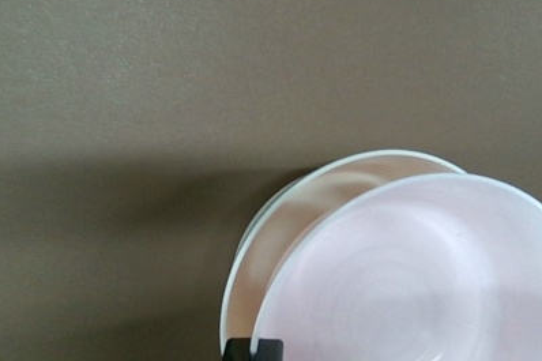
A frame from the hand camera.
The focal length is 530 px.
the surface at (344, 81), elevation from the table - 0.0 centimetres
